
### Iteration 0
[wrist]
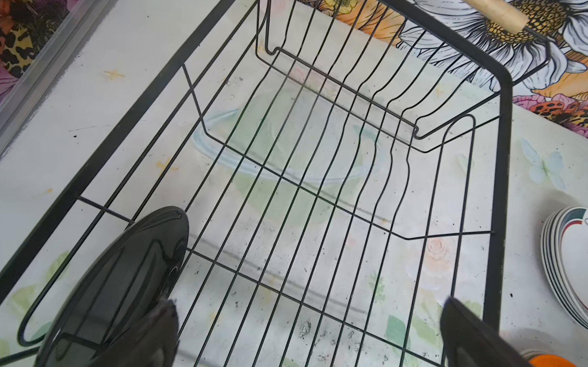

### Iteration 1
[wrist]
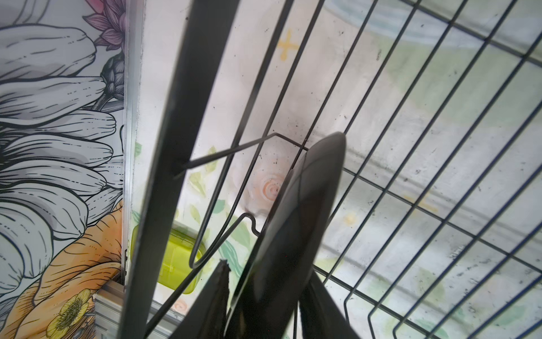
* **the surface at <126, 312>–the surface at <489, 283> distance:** 29cm
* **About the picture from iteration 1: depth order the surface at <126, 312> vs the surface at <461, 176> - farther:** The surface at <461, 176>
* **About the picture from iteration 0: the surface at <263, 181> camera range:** 35cm
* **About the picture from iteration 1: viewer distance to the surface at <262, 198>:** 21cm
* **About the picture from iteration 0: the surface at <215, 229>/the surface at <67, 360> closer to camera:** The surface at <67, 360>
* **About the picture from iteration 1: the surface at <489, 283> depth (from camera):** 18cm
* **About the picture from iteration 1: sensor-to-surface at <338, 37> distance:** 16cm
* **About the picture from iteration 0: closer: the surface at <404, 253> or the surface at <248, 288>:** The surface at <248, 288>
